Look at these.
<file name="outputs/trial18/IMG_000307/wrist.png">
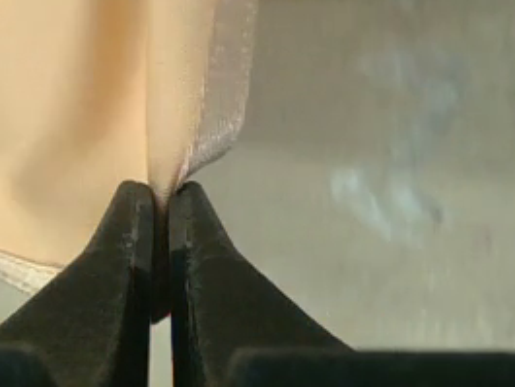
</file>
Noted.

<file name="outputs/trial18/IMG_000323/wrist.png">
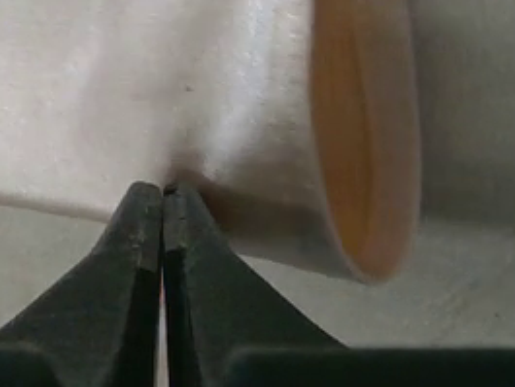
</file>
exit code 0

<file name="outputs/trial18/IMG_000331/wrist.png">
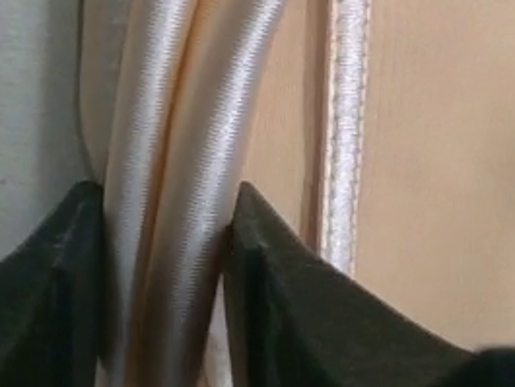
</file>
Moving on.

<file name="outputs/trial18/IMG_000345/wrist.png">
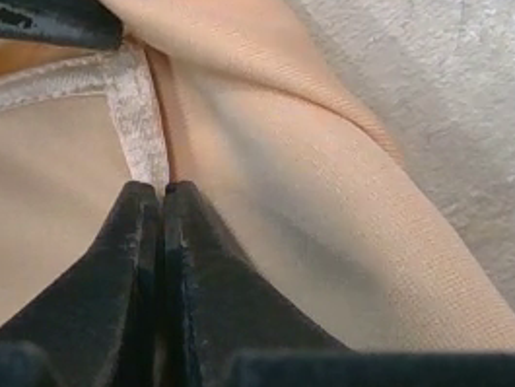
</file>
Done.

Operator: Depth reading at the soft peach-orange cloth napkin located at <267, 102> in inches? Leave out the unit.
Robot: 5.5
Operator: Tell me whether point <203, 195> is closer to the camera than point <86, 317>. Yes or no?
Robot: No
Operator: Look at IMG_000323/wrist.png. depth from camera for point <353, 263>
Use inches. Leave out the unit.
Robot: 5.5
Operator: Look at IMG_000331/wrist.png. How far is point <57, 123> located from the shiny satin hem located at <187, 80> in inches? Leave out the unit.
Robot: 1.3
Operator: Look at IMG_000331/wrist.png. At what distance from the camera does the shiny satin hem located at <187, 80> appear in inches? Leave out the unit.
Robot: 4.9
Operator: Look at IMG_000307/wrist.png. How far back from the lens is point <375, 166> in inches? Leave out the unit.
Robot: 10.4
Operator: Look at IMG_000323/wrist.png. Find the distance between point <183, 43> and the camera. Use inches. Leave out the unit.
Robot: 5.2
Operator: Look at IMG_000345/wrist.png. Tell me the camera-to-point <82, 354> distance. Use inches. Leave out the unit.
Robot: 3.0
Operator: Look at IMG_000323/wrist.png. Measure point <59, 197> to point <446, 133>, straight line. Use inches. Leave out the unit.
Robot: 3.2
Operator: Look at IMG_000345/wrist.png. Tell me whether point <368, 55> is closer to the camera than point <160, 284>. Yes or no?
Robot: No
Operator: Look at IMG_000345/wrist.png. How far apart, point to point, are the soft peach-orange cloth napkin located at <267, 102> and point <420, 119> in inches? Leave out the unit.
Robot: 1.0
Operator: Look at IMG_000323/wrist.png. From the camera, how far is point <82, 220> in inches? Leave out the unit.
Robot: 7.1
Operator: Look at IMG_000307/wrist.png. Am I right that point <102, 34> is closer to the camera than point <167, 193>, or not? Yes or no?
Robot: No
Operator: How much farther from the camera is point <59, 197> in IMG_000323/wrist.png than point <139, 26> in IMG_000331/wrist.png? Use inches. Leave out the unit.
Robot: 2.1
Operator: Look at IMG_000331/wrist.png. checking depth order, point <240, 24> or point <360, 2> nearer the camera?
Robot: point <240, 24>
